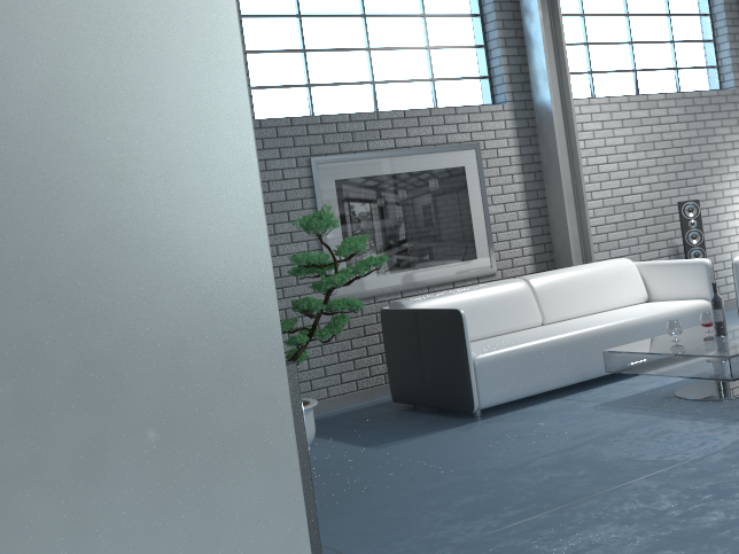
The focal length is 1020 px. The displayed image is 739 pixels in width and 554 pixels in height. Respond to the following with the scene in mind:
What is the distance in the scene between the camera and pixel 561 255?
26.0 ft

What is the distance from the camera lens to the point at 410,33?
25.2 ft

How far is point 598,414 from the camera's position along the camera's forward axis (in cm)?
567

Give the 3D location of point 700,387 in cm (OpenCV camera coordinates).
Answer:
(194, 64, 597)

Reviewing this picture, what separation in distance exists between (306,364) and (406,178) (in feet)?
5.06

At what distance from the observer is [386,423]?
6.24 meters

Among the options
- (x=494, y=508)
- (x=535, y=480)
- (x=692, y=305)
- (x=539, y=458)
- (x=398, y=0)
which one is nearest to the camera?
(x=494, y=508)

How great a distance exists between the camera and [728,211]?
927cm

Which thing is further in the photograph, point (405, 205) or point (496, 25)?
point (496, 25)

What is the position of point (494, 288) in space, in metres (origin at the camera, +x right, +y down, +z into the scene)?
(0.84, 0.08, 6.86)

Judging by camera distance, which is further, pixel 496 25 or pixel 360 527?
pixel 496 25

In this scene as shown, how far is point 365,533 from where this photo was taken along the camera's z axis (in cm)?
411

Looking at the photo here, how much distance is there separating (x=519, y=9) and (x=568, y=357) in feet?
10.3

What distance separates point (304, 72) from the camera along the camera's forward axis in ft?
23.6

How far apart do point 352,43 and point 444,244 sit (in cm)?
163

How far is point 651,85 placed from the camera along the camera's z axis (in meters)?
9.07

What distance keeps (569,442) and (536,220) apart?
3180 millimetres

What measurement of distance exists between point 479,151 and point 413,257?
102 cm

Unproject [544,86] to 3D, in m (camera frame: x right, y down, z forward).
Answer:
(1.36, -1.48, 7.79)

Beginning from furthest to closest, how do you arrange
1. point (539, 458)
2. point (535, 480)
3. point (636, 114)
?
point (636, 114)
point (539, 458)
point (535, 480)

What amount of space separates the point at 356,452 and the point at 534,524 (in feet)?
5.87

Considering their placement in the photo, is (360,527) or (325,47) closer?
(360,527)

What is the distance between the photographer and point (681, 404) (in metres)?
5.64
